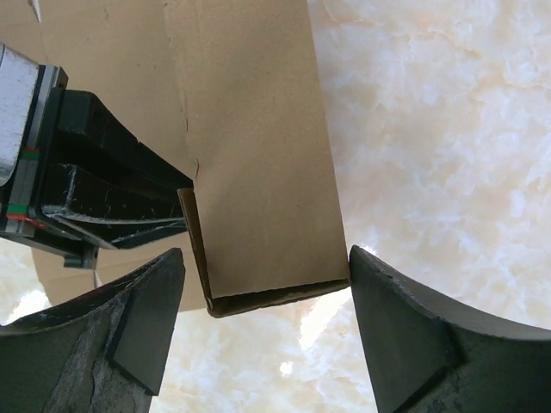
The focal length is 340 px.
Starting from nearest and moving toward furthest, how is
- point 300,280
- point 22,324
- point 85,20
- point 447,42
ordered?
point 22,324, point 300,280, point 447,42, point 85,20

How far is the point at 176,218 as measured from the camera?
0.199 m

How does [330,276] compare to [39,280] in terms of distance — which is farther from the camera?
[39,280]

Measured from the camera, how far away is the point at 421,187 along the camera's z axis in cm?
31.4

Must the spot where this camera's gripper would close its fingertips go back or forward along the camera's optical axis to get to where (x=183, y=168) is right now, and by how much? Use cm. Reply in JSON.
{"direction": "forward", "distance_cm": 18.1}

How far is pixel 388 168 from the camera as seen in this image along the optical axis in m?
0.316

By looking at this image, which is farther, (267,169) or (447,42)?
(447,42)

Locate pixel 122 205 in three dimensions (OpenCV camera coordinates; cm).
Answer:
(-7.7, -0.2, 17.0)

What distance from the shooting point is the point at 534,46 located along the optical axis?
0.299m

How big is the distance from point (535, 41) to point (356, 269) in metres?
0.311

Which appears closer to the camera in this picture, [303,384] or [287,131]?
[287,131]

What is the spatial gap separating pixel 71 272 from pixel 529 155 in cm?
46.0

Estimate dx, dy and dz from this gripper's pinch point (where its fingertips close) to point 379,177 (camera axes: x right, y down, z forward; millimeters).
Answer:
(101, -50, 168)

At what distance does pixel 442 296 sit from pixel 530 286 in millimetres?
296

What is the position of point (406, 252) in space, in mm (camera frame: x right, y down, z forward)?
(125, 41, 319)

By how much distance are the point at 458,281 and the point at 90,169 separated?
31.8 centimetres

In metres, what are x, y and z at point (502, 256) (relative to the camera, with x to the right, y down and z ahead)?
(0.213, 0.045, 0.313)

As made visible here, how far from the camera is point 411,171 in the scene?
0.314 metres

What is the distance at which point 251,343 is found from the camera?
336mm

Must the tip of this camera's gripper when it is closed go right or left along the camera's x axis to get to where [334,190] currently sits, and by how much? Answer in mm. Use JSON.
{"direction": "right", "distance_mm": 28}

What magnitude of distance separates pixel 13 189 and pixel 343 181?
25.2 centimetres

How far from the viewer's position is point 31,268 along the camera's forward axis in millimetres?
347

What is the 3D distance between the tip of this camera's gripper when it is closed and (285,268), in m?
0.013

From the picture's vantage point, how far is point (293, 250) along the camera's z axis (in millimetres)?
140

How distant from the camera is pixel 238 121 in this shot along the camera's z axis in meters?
0.144

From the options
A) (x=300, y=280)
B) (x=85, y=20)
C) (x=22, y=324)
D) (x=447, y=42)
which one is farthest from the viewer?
(x=85, y=20)

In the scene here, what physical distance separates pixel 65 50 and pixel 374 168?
324 millimetres
